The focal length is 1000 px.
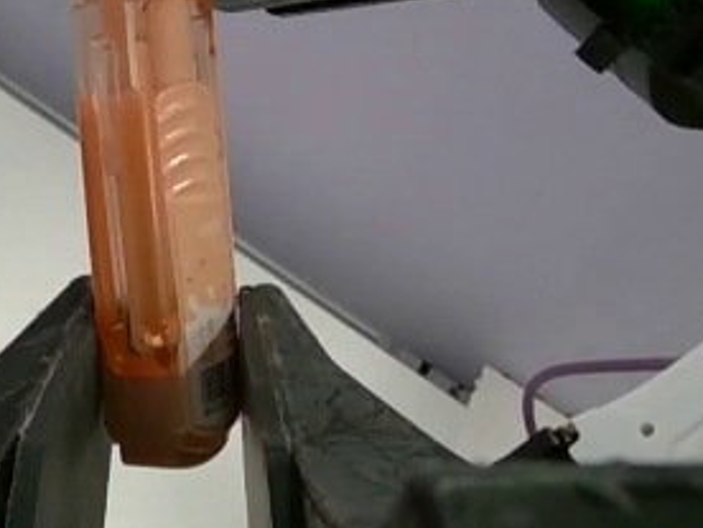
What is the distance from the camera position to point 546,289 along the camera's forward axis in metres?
0.80

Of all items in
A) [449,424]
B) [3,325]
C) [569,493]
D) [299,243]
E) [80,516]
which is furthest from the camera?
[299,243]

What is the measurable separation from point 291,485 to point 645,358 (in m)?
0.76

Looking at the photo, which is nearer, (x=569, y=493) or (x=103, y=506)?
(x=569, y=493)

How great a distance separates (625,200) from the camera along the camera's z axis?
2.490 ft

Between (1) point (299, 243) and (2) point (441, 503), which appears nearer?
(2) point (441, 503)

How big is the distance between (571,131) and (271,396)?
682 mm

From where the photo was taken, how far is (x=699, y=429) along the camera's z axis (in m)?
0.48

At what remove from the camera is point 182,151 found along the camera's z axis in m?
0.12

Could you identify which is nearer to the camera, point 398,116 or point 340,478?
point 340,478

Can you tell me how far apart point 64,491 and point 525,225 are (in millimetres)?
705

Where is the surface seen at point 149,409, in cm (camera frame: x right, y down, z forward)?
(-2.5, 1.8, 12.2)

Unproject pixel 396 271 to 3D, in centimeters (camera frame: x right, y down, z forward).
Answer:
(3.4, 0.5, 83.3)

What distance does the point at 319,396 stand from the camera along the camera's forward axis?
98 mm

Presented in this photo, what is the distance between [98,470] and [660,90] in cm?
20.4

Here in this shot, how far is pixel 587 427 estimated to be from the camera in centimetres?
50.3

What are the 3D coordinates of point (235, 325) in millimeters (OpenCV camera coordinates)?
(-15, 8, 128)

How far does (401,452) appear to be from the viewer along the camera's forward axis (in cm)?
8.5

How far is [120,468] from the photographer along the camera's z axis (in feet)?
1.83

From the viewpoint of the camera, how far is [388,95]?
77.9 cm

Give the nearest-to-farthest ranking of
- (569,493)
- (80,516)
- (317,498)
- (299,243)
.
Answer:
1. (569,493)
2. (317,498)
3. (80,516)
4. (299,243)

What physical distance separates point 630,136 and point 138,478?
422 millimetres

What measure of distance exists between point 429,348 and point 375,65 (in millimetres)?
240
